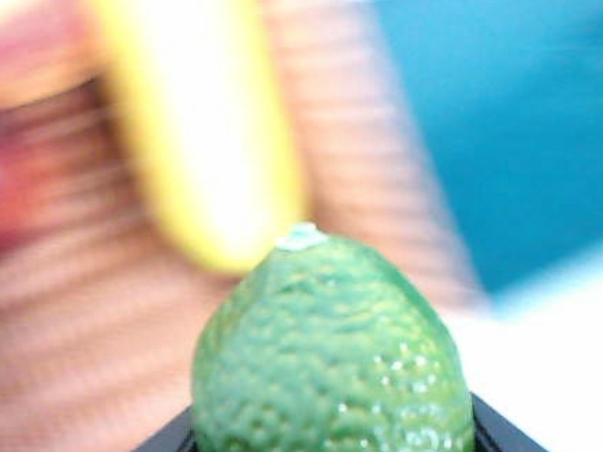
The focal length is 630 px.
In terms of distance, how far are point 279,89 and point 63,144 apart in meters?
0.092

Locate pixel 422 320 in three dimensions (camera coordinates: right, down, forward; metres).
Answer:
(0.019, 0.015, 0.098)

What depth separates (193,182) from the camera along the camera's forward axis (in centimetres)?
22.4

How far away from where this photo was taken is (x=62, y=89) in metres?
0.246

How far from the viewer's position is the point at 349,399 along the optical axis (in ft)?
0.278

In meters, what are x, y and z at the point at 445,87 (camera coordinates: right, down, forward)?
(0.065, -0.062, 0.285)

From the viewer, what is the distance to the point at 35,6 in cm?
21.0

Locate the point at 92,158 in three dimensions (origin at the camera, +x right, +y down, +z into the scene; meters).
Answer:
(-0.083, -0.027, 0.262)

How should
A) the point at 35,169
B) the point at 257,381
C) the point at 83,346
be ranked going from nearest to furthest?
the point at 257,381 < the point at 35,169 < the point at 83,346

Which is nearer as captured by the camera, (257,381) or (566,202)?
(257,381)

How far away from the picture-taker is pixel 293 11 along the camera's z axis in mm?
226

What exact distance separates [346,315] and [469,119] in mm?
211

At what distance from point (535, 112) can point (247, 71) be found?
0.135 metres

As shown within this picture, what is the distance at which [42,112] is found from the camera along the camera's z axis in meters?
0.254

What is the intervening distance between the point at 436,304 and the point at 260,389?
5.63 inches

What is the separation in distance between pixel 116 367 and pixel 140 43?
0.392ft

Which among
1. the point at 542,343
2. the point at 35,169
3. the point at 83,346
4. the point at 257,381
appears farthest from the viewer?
the point at 542,343

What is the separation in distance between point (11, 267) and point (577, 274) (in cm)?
23.4

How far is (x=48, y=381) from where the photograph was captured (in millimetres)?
243

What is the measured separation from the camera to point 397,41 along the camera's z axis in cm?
28.8

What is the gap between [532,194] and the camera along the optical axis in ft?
0.914

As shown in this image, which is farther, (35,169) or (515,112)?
(515,112)

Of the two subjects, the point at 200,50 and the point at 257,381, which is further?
the point at 200,50
